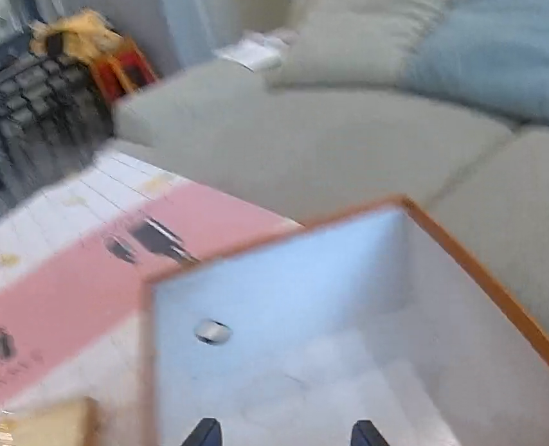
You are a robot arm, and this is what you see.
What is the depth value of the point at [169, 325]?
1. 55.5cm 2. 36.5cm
2. 36.5cm
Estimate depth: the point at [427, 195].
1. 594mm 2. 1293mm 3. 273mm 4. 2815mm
1. 594mm
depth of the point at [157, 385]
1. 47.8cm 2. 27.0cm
2. 27.0cm
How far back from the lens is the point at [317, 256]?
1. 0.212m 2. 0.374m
2. 0.374m
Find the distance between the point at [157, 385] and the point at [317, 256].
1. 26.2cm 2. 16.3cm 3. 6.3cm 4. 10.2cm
2. 16.3cm
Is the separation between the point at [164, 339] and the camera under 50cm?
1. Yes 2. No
1. Yes
